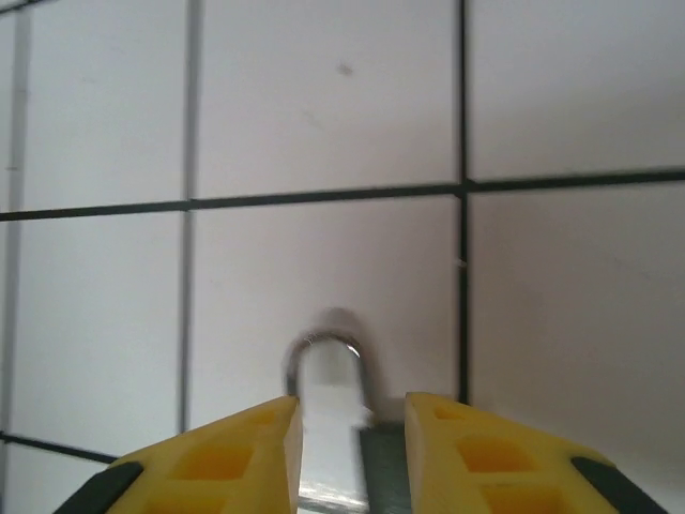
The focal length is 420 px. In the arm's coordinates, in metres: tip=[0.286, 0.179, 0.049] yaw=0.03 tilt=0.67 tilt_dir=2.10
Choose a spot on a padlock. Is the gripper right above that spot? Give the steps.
Padlock: at (369, 428)
Where the gripper would land: (395, 386)
Error right in the picture ~ -0.008 m
Error up in the picture ~ -0.013 m
Picture right, in the arm's axes = (cos(yaw), sin(yaw)) = (cos(0.03), sin(0.03)) = (1.000, 0.030)
Picture up, in the arm's axes = (-sin(yaw), cos(yaw)) = (-0.030, 1.000)
Move = error right * picture right + error up * picture up = -0.008 * (1.000, 0.030) + (-0.013) * (-0.030, 1.000) = (-0.008, -0.013) m
Goal = tip + move = (0.286, 0.179) + (-0.008, -0.013) = (0.278, 0.166) m
Length of the move = sqrt((-0.008)**2 + (-0.013)**2) = 0.015 m
Lined up (within 0.02 m)? 0.015 < 0.02, so yes
